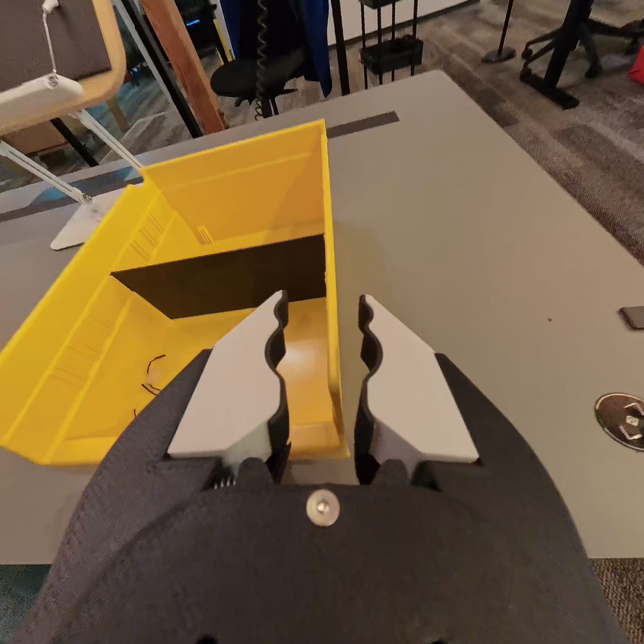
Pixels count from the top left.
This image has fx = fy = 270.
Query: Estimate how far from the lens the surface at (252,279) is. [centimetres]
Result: 25.0
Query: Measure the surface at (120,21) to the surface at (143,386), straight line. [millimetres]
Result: 7091
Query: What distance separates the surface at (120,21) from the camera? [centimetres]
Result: 435.2
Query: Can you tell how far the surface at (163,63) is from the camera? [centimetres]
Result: 155.8
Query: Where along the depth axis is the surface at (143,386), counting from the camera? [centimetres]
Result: 25.1
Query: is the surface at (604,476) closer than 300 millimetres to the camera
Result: Yes.
